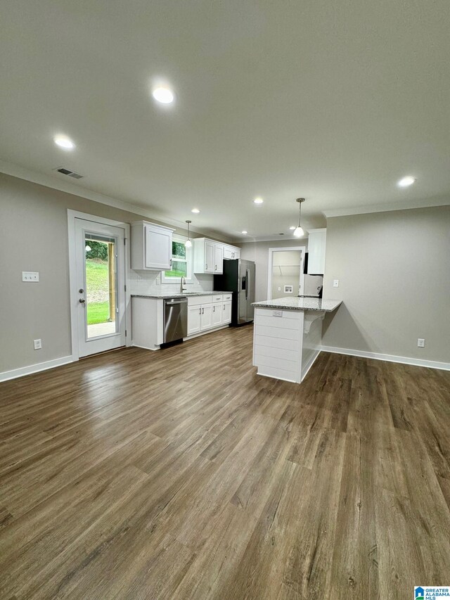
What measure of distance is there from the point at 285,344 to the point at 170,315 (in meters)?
2.23

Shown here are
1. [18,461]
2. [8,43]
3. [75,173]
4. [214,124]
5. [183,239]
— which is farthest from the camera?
[183,239]

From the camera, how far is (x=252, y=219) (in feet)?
16.3

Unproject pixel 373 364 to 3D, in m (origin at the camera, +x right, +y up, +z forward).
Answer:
(2.32, -1.01, 3.70)

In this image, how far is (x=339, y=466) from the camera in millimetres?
1615

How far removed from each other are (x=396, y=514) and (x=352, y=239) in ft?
12.4

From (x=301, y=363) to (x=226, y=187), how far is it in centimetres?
254

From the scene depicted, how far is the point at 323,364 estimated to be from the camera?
365 cm

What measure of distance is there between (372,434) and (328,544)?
112cm

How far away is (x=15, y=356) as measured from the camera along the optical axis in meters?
2.91

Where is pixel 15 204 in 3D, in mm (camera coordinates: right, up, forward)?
(-2505, 1142, 2832)

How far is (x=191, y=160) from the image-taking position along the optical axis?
253cm

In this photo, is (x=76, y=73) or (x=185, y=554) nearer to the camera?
(x=185, y=554)

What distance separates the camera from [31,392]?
2.54m

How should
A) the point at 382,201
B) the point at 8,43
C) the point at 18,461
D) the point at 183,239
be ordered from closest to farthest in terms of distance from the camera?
the point at 8,43
the point at 18,461
the point at 382,201
the point at 183,239

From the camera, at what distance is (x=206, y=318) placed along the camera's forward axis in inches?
215

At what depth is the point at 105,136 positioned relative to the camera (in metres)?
2.17

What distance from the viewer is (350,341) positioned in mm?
4168

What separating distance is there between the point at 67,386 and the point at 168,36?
3.17 m

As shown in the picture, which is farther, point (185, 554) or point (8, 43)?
point (8, 43)

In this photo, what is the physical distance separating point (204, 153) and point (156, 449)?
8.76ft

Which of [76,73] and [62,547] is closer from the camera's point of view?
[62,547]

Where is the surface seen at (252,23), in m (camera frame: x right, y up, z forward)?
(0.14, 1.37, 1.18)
